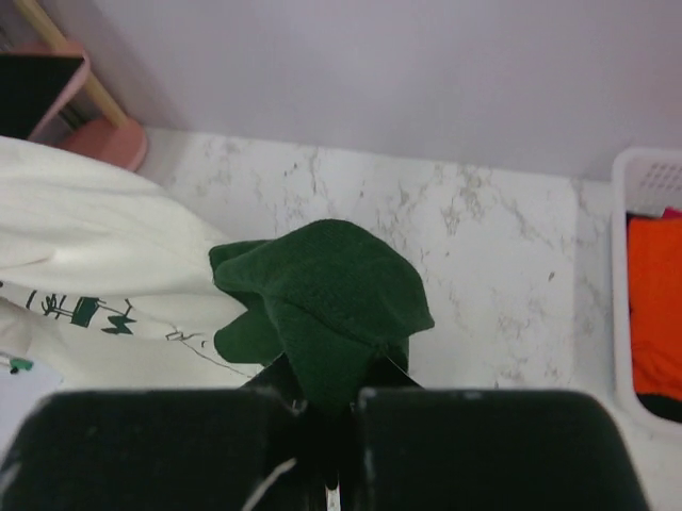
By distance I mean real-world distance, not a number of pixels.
The Euclidean distance from the point at column 57, row 87 to the point at column 567, row 193 measures 767 millimeters.
As far as I can tell, the point at column 567, row 193 is 626 millimeters from the camera.
The camera is separated from the point at column 467, row 318 by 555 millimeters.
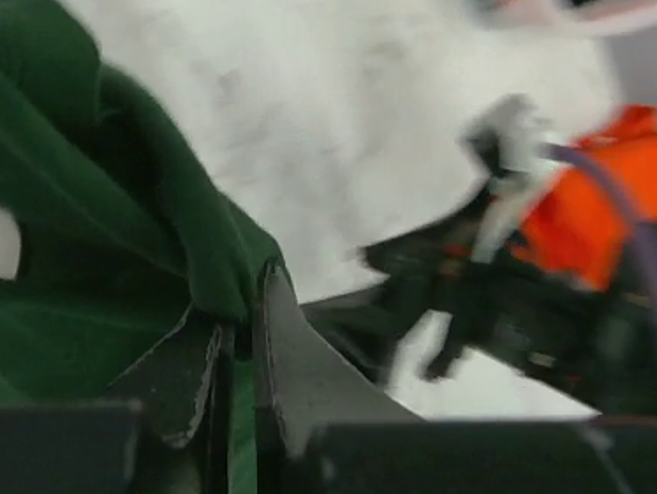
The Euclidean distance from the point at column 324, row 291 to the point at column 48, row 53 measures 396 millimeters.
As far as I can tell, the point at column 295, row 39 is 532 millimeters from the camera.
The camera is separated from the point at column 48, row 53 by 154 millimeters.
